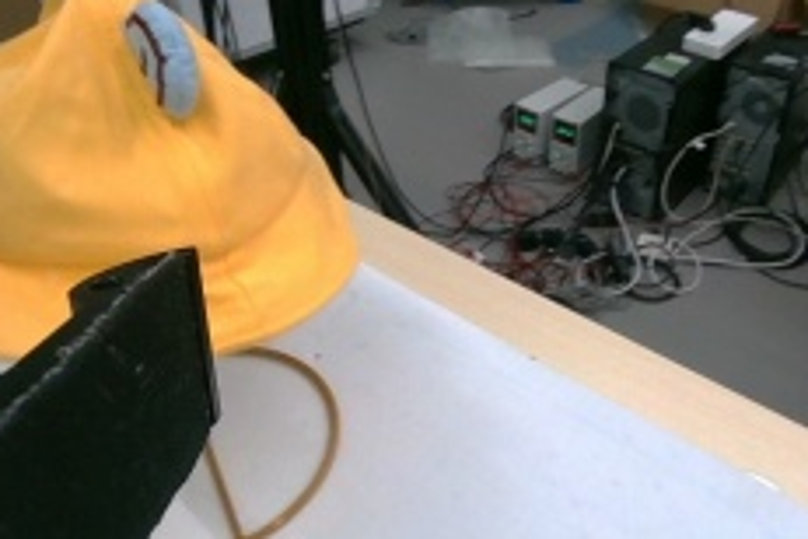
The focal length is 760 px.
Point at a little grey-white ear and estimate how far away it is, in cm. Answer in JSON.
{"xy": [159, 40], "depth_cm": 26.5}
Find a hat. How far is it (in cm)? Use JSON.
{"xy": [106, 152], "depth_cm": 28.2}
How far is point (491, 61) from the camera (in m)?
2.455
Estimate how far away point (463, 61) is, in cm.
245.9
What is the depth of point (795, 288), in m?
1.564
